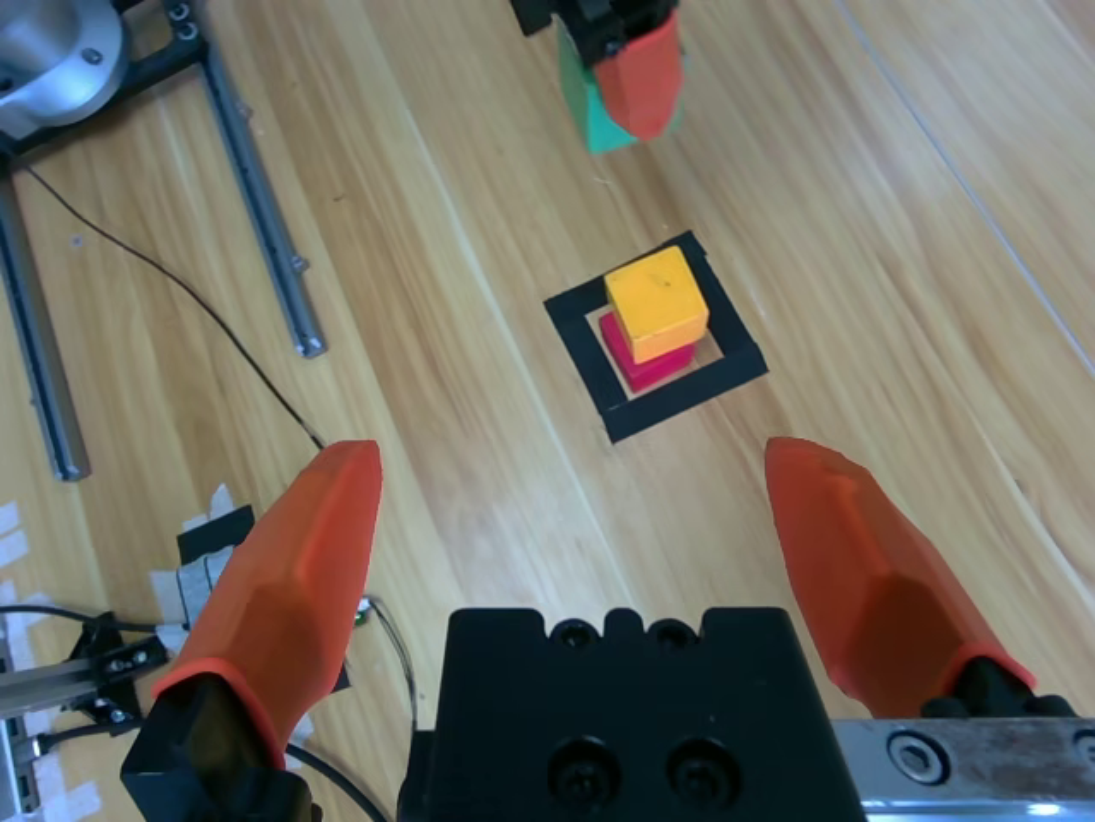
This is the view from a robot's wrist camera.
Prompt: Looking at the picture, what's the actual width of the yellow cube?
a: 41 millimetres
b: 130 millimetres
c: 73 millimetres
d: 230 millimetres
Response: a: 41 millimetres

